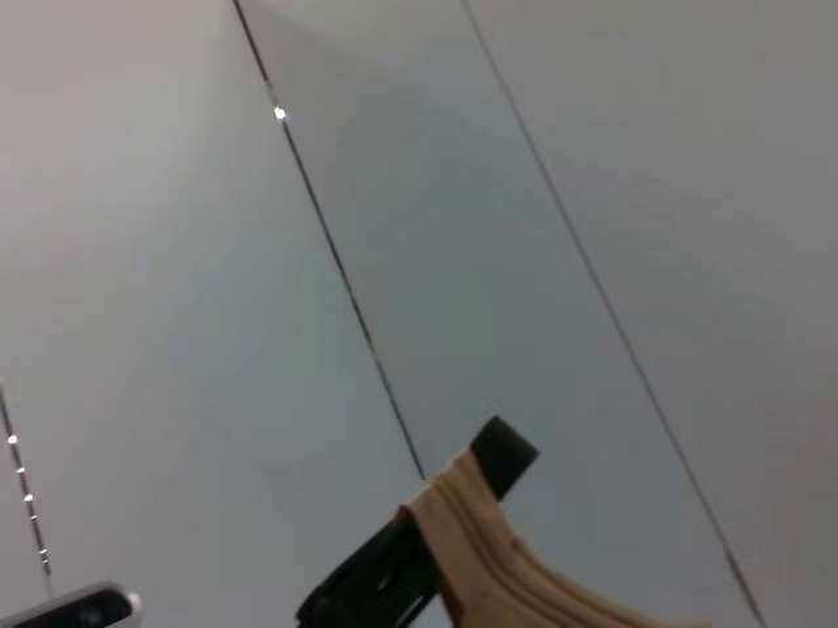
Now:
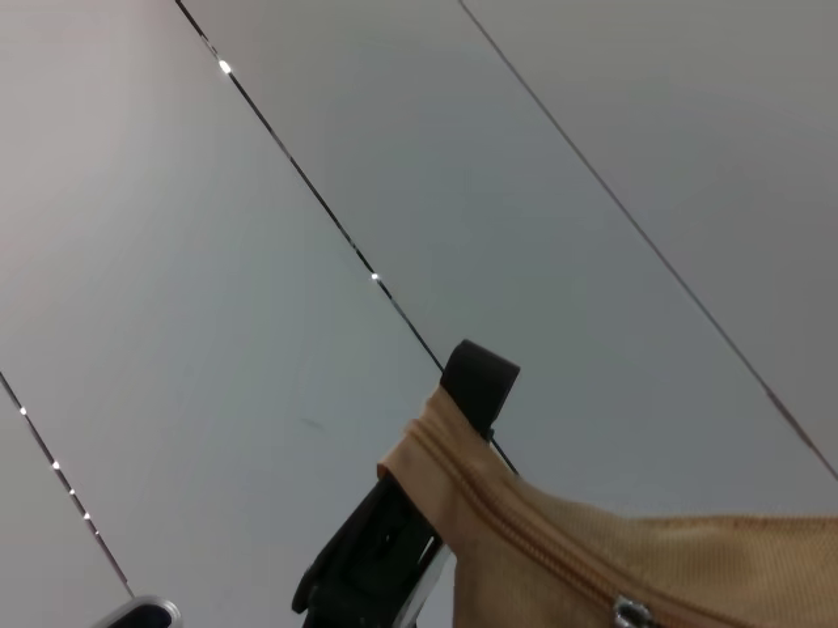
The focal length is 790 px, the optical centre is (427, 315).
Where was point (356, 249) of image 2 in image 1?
[360, 311]
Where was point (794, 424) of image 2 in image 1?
[739, 587]
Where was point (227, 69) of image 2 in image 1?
[281, 116]
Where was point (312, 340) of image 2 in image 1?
[294, 386]
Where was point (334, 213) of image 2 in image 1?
[348, 272]
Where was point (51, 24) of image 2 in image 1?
[135, 29]
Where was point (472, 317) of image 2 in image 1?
[454, 404]
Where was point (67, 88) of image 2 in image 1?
[133, 91]
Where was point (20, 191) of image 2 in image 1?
[59, 173]
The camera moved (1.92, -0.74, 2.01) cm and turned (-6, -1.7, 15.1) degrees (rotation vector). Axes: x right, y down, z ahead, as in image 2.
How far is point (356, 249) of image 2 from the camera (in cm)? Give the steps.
In image 1: (360, 311)
Lens distortion: small
Corrected for the turn = (360, 311) rotated by (6, 1.7, -15.1) degrees = (373, 244)
Shift in x = 373 - 356 = 17 px
Pixels from centre = 373 - 427 = -54 px
Depth = (focal length * move right - pixels from centre * move ahead) / shift = (790 * 1.92 - (-54) * 2.01) / 17 = (1516.8 - (-108.54)) / 17 = 1625.34 / 17 = 95.6 cm
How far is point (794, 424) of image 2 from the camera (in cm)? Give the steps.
In image 1: (739, 587)
Lens distortion: small
Corrected for the turn = (739, 587) rotated by (6, 1.7, -15.1) degrees = (807, 410)
Shift in y = 410 - 424 = -14 px
Pixels from centre = 410 - 315 = 95 px
Depth = (focal length * move down - pixels from centre * move ahead) / shift = (790 * (-0.74) - 95 * 2.01) / (-14) = (-584.6 - 190.95) / (-14) = -775.55 / (-14) = 55.4 cm
